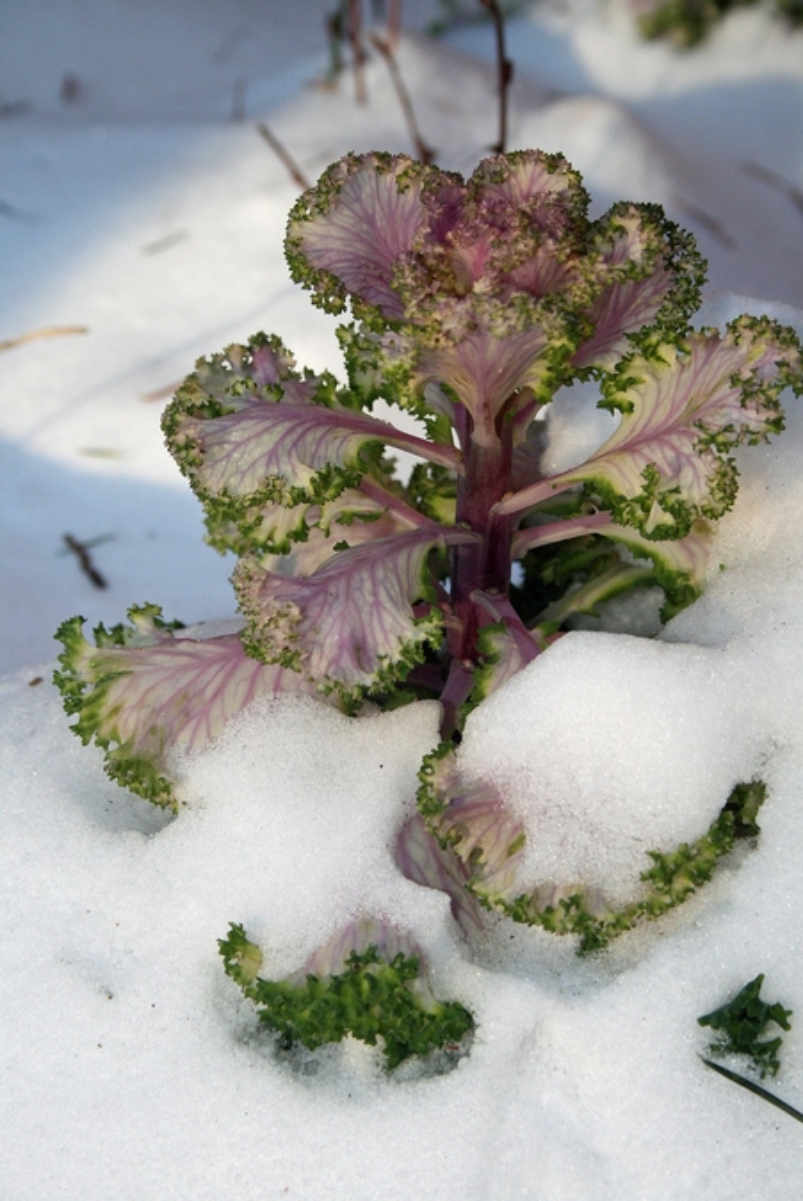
Q: What depth would a depth sensor at the camera report for the green leaf fragment on snow seen at (351, 1002)?
A. 0.182 meters
B. 0.663 meters
C. 0.348 meters
D. 1.265 meters
A: B. 0.663 meters
Q: Please estimate how far the green leaf fragment on snow seen at (351, 1002) lies from the purple-veined leaf seen at (276, 447).
A. 0.059 meters
B. 0.190 meters
C. 0.129 meters
D. 0.087 meters
A: B. 0.190 meters
Q: how far away is the point at (64, 999) from the camera in this shot
A. 0.327 meters
B. 0.713 meters
C. 1.552 meters
A: B. 0.713 meters
Q: For this image, is the purple-veined leaf seen at (276, 447) less than 0.5 meters away from the camera?
A. No
B. Yes
A: A. No
